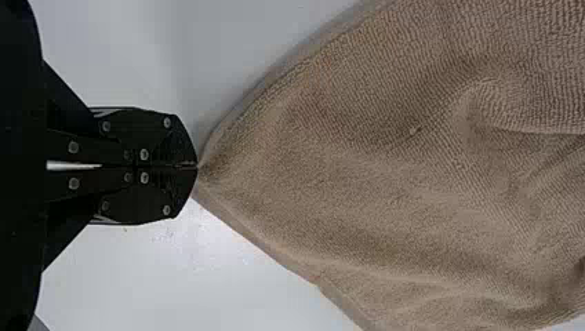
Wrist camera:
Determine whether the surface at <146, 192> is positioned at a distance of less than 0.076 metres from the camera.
nope

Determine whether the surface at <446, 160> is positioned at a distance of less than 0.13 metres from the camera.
nope

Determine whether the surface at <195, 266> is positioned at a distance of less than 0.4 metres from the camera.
yep

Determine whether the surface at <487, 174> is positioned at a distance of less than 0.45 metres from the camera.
yep

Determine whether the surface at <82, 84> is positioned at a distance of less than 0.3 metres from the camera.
yep

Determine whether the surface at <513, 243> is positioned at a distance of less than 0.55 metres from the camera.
yep

